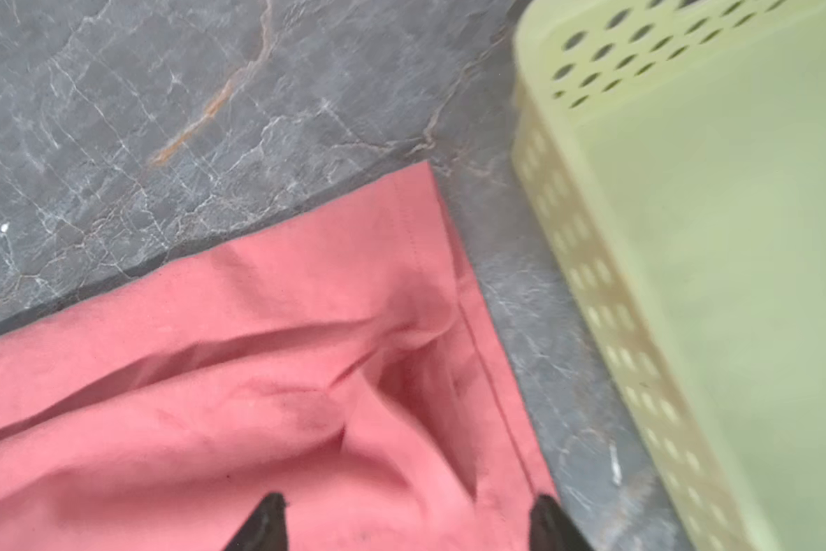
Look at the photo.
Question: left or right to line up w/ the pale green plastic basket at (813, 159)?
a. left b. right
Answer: b

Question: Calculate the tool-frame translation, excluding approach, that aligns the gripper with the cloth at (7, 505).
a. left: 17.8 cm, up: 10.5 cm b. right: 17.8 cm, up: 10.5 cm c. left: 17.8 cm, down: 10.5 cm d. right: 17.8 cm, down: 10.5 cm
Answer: c

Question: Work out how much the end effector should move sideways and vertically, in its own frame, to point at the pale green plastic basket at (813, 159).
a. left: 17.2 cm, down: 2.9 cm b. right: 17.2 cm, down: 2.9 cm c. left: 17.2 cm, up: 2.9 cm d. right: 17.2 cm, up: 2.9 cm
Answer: d

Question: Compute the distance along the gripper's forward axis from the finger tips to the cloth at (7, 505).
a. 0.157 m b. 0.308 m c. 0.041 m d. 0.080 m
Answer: d

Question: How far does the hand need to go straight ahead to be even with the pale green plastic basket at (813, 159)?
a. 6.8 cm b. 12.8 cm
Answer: b

